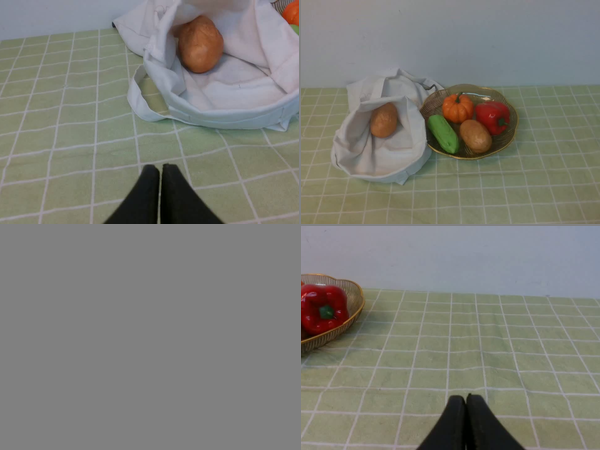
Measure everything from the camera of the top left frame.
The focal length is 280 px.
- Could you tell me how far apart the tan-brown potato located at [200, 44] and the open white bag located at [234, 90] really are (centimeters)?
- Looks like 7.5 cm.
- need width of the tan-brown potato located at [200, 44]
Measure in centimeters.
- Roughly 6.3 cm.
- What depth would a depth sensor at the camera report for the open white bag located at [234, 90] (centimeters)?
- 36.5 cm.
